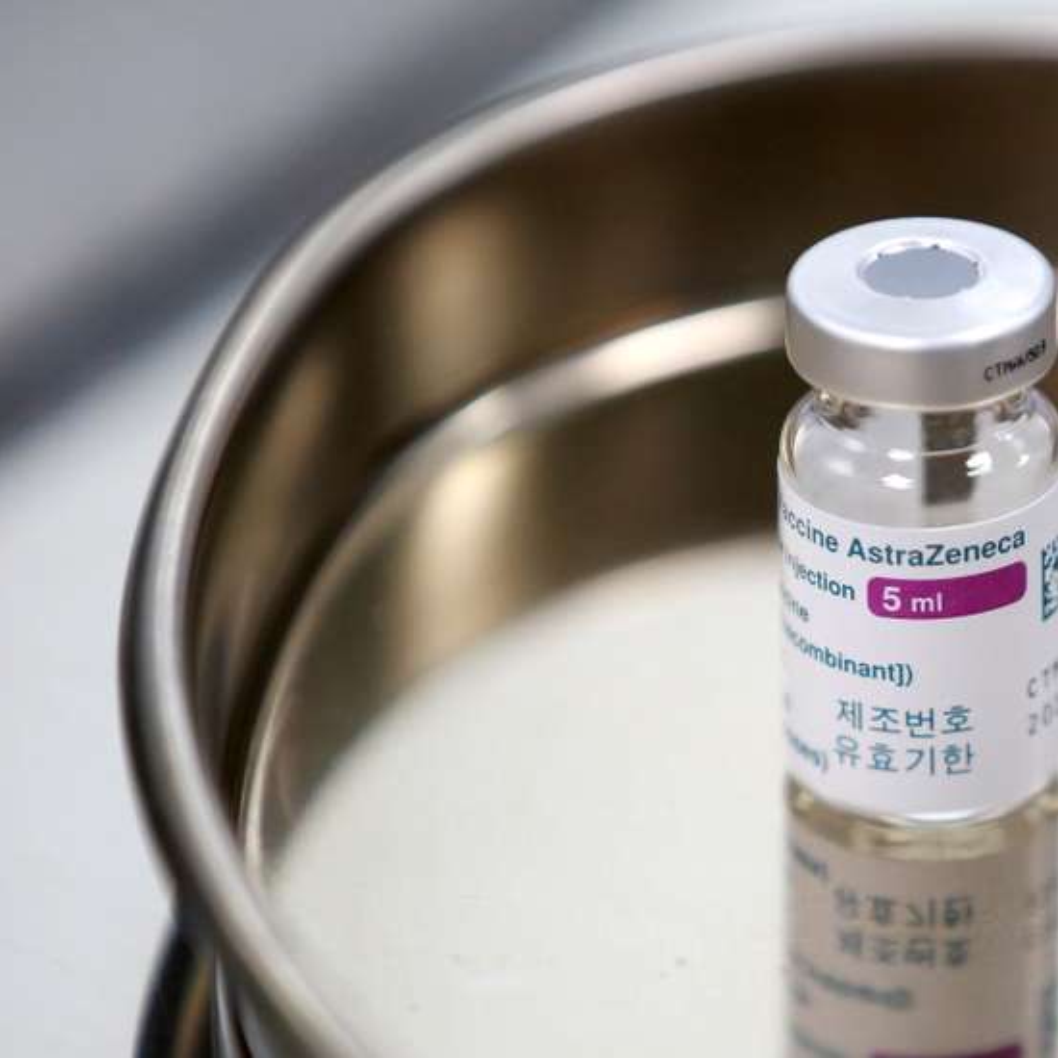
Prompt: Let me know the length of the purple band on label at pixel 945,595.
Response: 12 mm

Prompt: Measure the flip-off cap at pixel 922,314 for me, longest side.
Options: 31 mm | 47 mm | 21 mm | 70 mm
Response: 21 mm

